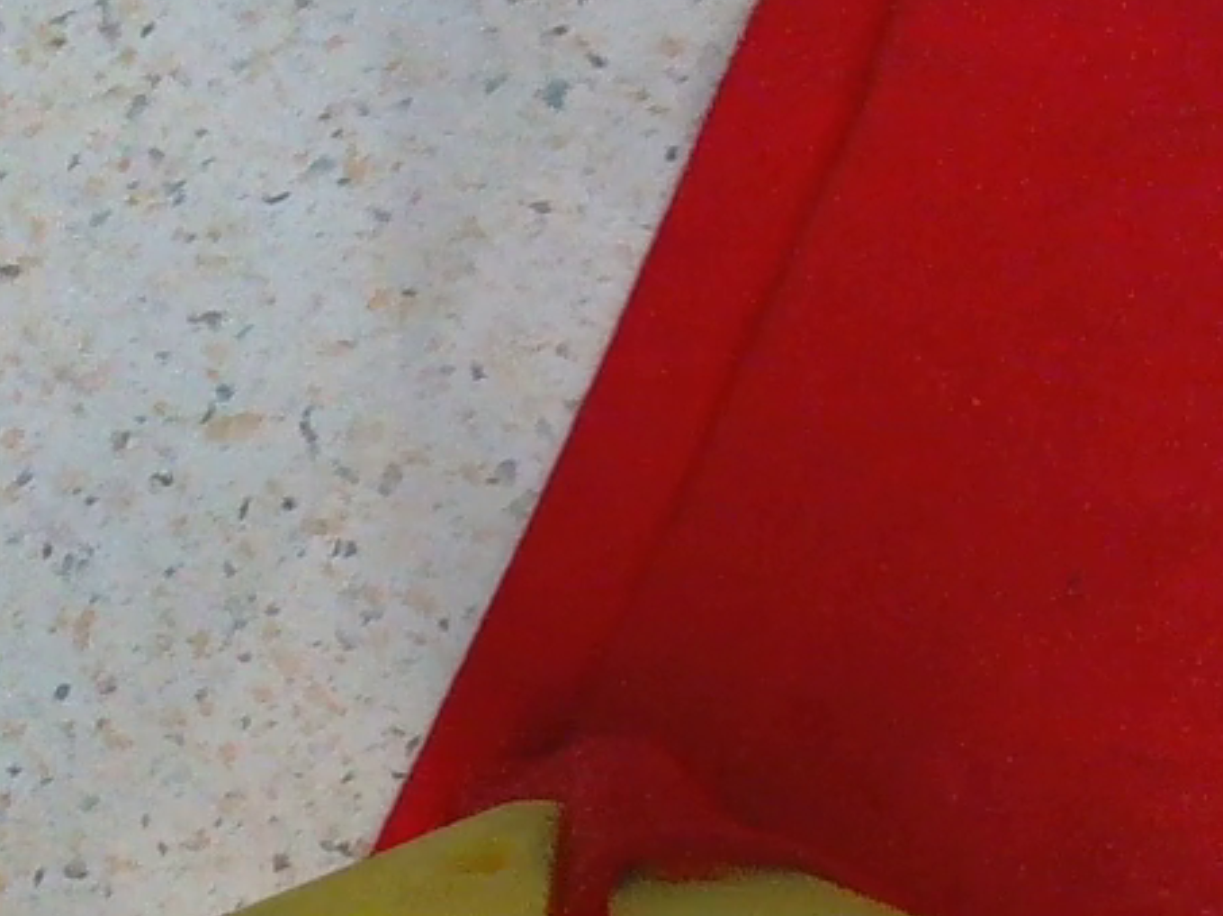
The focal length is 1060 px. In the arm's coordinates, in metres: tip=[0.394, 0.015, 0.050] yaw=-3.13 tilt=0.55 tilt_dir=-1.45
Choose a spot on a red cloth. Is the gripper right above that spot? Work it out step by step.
Red cloth: at (981, 520)
Spot straight below the gripper: (599, 778)
Offset right in the picture ≈ 0.045 m
Offset up in the picture ≈ 0.031 m
Picture right, in the arm's axes = (cos(yaw), sin(yaw)) = (cos(-3.13), sin(-3.13)) = (-1.000, -0.012)
Picture up, in the arm's axes = (-sin(yaw), cos(yaw)) = (0.012, -1.000)
Move = offset right × picture right + offset up × picture up = 0.045 × (-1.000, -0.012) + 0.031 × (0.012, -1.000) = (-0.045, -0.032) m
Target = tip + move = (0.394, 0.015) + (-0.045, -0.032) = (0.349, -0.017) m
Distance to move = √((-0.045)² + (-0.032)²) = 0.055 m
Lined up (within 0.02 m)? 0.055 ≥ 0.02, so no
